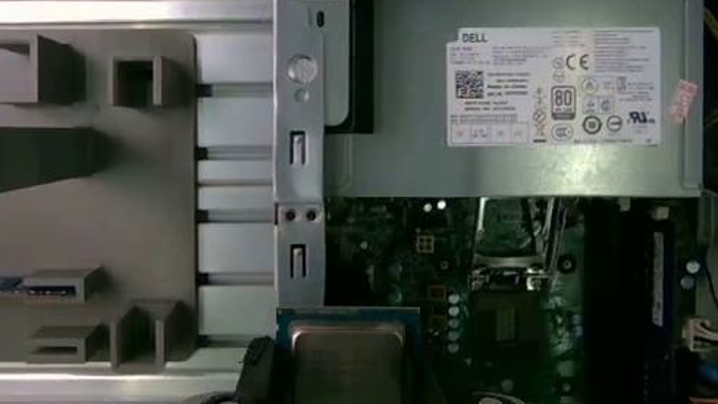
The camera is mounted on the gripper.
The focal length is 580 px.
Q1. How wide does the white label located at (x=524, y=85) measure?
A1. About 4.2 centimetres

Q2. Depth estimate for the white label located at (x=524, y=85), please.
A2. About 20.8 centimetres

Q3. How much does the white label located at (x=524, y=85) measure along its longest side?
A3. About 7.7 centimetres

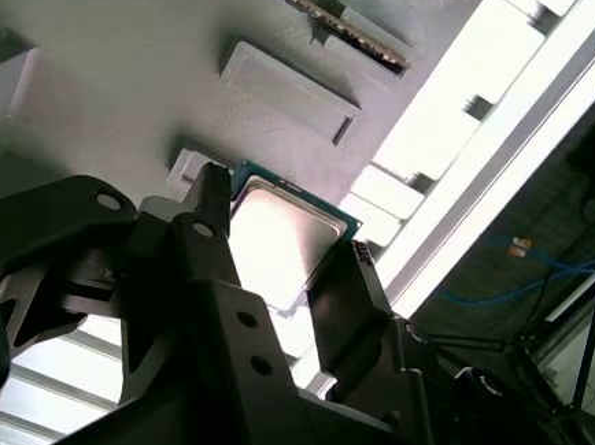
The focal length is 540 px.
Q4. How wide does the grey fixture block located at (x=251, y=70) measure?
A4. About 1.7 centimetres

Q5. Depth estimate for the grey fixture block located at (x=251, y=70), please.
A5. About 20.9 centimetres

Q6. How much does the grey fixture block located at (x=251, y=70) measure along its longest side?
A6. About 5.7 centimetres

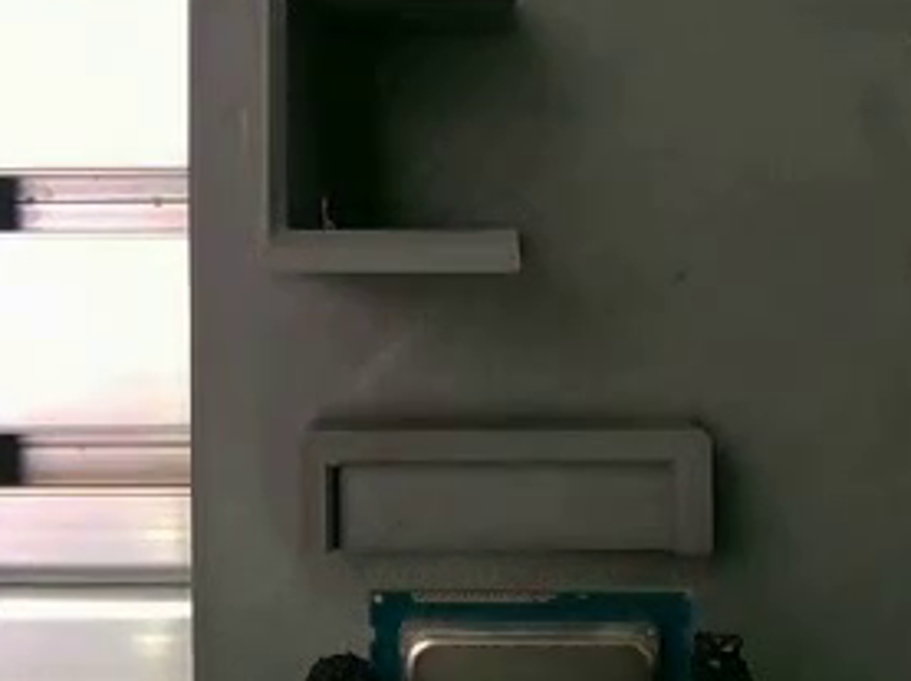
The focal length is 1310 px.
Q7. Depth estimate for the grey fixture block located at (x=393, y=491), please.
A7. About 18.6 centimetres

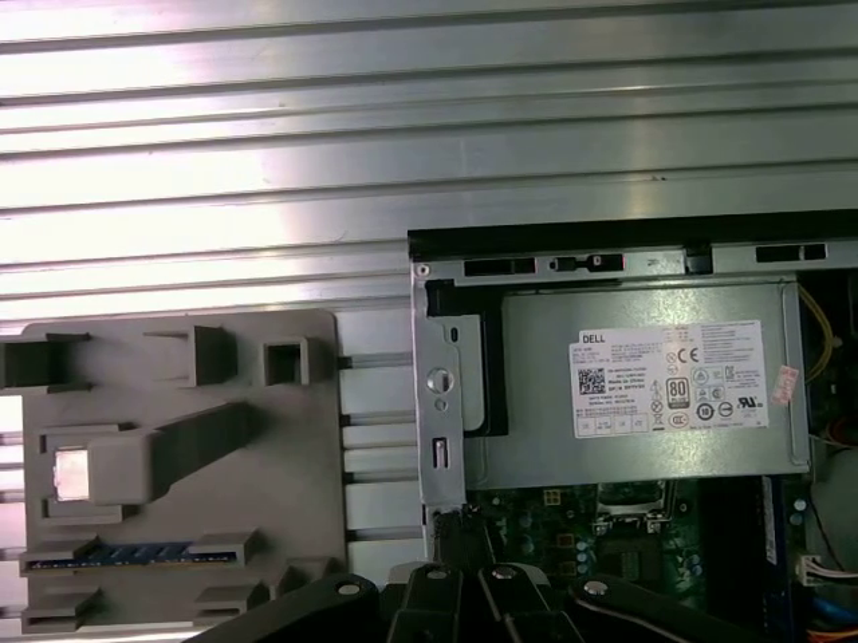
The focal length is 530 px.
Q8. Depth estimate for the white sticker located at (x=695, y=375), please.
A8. About 20.9 centimetres

